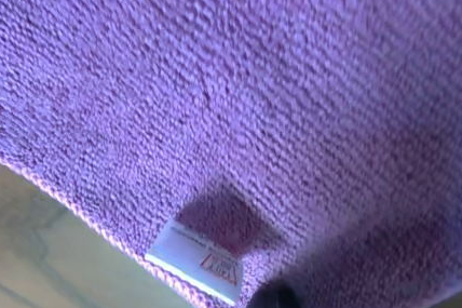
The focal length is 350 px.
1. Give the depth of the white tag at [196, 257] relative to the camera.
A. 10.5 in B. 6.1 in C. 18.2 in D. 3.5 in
D
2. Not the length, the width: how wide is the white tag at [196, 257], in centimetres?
1.2 cm
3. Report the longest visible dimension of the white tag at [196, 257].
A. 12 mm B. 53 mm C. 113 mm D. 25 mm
D
